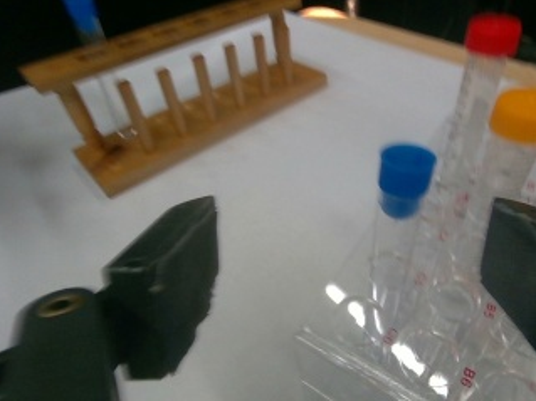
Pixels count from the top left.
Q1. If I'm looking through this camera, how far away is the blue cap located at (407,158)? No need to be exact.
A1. Approx. 11 centimeters.

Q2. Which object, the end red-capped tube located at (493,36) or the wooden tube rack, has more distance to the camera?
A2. The wooden tube rack.

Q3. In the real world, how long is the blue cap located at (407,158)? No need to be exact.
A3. Approx. 2 centimeters.

